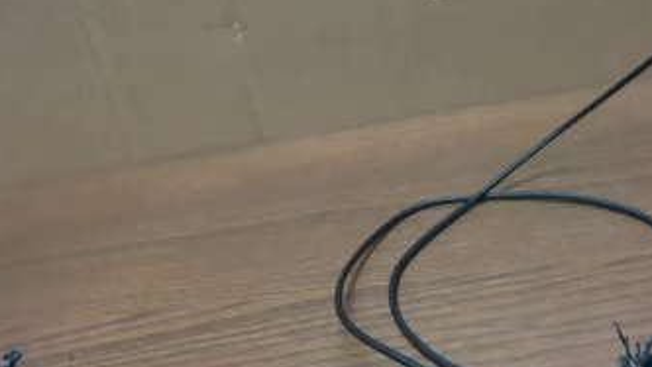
Input: Which of the spot at <326, 289> and the spot at <641, 140> is the camera farther from?
(a) the spot at <641, 140>
(b) the spot at <326, 289>
Output: a
Input: Roughly how far is the spot at <641, 140> from the spot at <83, 203> in the actual scene?
(a) 111.7 cm
(b) 51.0 cm
(c) 10.6 cm
(d) 23.3 cm
Output: b
Input: How far away does the spot at <14, 167> sit from the point where this was shot?
(a) 209.1 cm
(b) 122.2 cm
(c) 357.7 cm
(d) 71.4 cm
Output: d
Input: Is the spot at <83, 203> farther from the camera than the spot at <360, 299>, or is it the other way around?
(a) the spot at <360, 299>
(b) the spot at <83, 203>
Output: b
Input: I'd like to know which is nearer the camera: the spot at <635, 275> or the spot at <370, 234>.
(a) the spot at <370, 234>
(b) the spot at <635, 275>
Output: b
Input: Compute the norm of the vector from the spot at <635, 275> to the spot at <370, 234>.
(a) 17.6 cm
(b) 9.0 cm
Output: a
Input: Measure the spot at <326, 289> to the spot at <14, 167>, straight line.
(a) 72.1 cm
(b) 46.6 cm
(c) 30.1 cm
(d) 19.4 cm
Output: b
